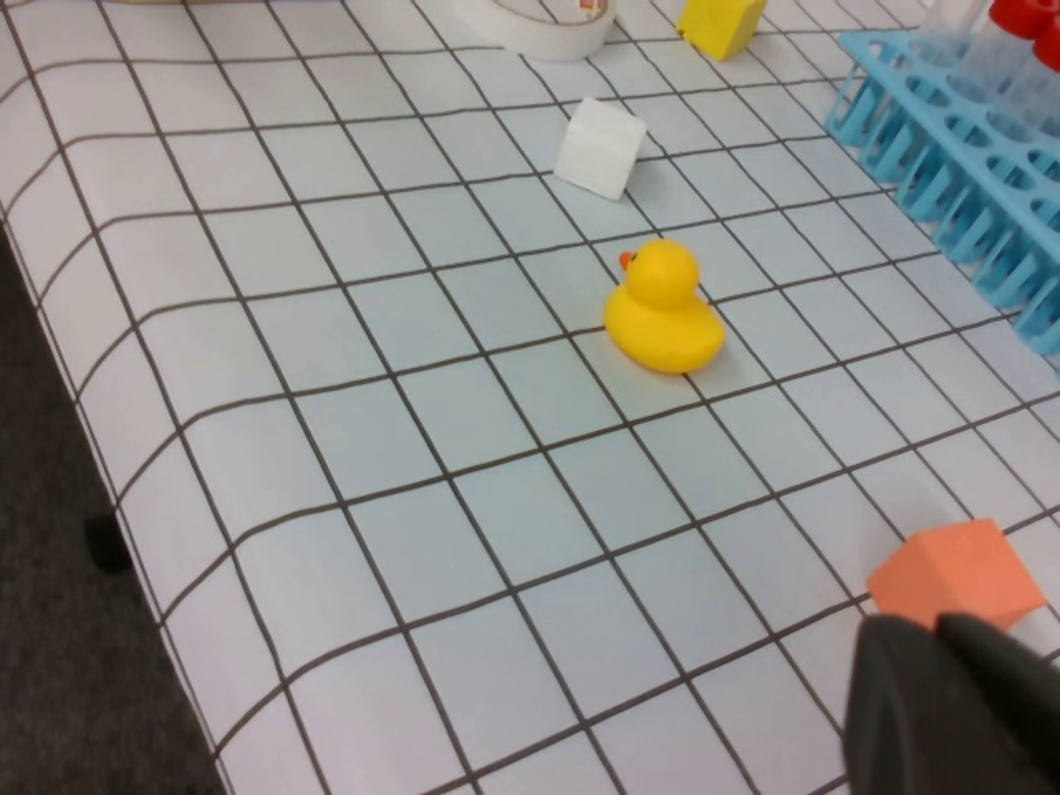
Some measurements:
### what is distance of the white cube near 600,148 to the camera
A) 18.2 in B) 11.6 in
A) 18.2 in

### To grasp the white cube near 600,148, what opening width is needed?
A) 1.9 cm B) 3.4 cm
B) 3.4 cm

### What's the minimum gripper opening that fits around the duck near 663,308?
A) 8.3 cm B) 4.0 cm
B) 4.0 cm

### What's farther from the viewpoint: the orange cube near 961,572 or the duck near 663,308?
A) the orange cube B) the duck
B) the duck

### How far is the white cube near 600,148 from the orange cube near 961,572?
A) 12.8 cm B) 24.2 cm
B) 24.2 cm

